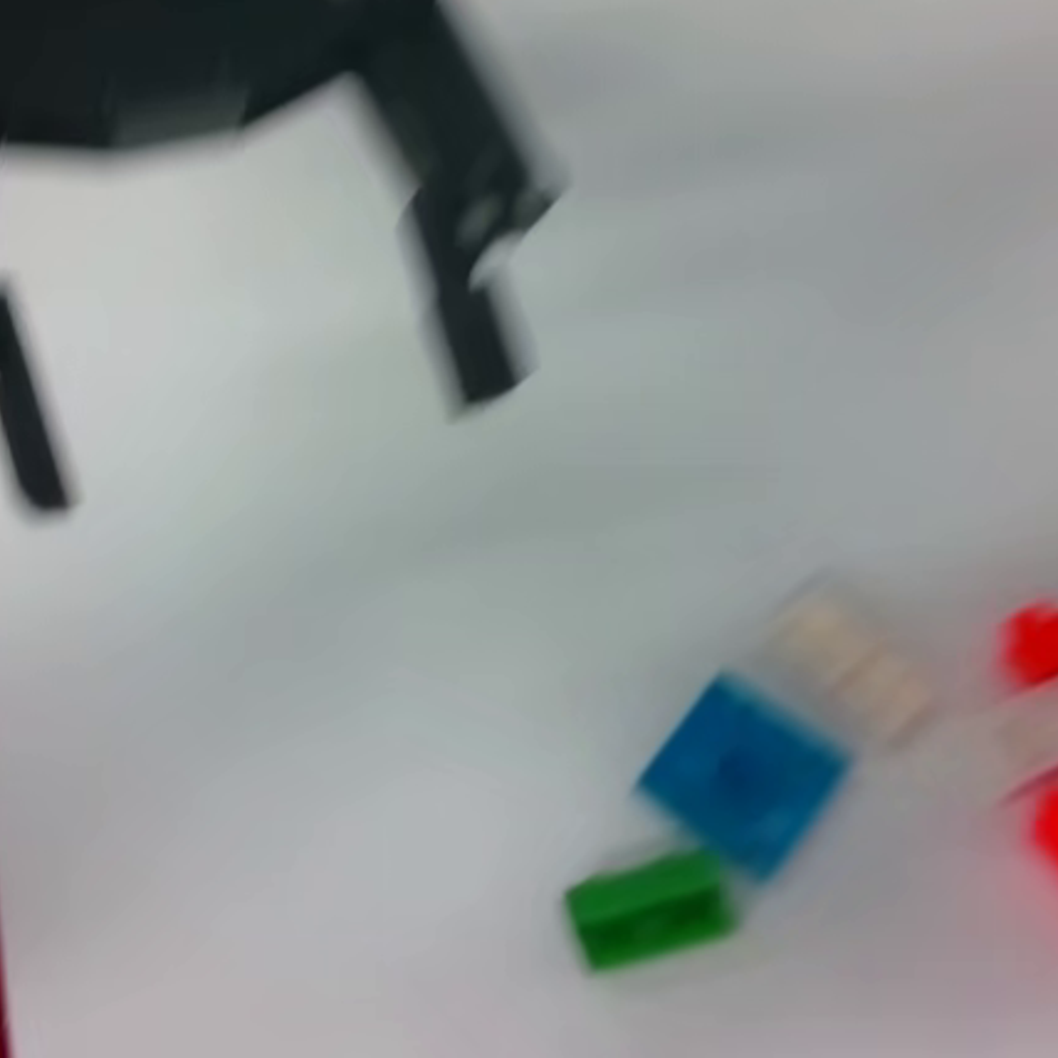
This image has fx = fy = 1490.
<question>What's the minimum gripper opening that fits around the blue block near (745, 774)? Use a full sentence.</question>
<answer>To grasp the blue block near (745, 774), the gripper must open about 3.2 cm.</answer>
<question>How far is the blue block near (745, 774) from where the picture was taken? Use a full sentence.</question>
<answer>The blue block near (745, 774) has a depth from the camera of 30.9 cm.</answer>
